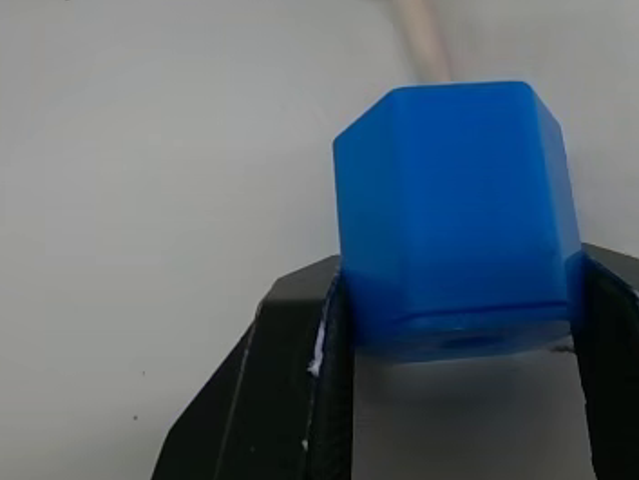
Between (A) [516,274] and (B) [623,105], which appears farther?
(B) [623,105]

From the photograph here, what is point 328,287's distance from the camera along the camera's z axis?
84 mm

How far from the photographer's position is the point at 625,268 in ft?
0.262

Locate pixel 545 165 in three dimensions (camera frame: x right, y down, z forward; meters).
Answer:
(0.026, -0.009, 0.080)

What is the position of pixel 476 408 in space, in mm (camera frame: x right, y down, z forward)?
(21, 22, 93)

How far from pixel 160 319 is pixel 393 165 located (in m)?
0.045

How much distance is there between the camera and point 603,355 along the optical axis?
3.06 inches

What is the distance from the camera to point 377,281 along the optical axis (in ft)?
0.272

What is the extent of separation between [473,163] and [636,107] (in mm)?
43

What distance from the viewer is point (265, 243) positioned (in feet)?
0.353

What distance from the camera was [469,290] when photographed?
0.249ft

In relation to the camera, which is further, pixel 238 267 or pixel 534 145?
pixel 238 267

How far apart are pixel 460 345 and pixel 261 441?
3.3cm

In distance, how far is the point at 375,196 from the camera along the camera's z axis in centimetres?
8.5

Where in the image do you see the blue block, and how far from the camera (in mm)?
(451, 218), 79 mm

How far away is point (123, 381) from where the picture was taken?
10.5 centimetres
